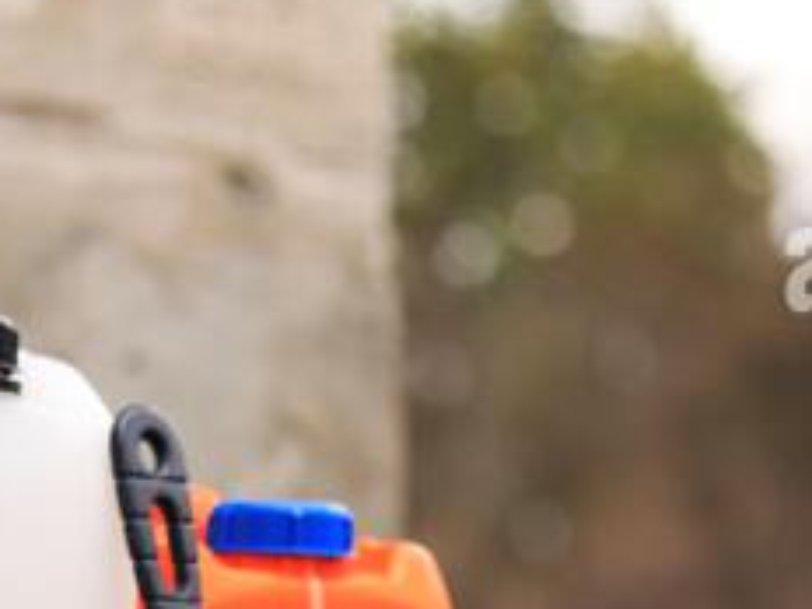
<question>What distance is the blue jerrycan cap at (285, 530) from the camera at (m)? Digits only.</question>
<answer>1.57</answer>
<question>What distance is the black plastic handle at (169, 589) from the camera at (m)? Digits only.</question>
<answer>1.53</answer>
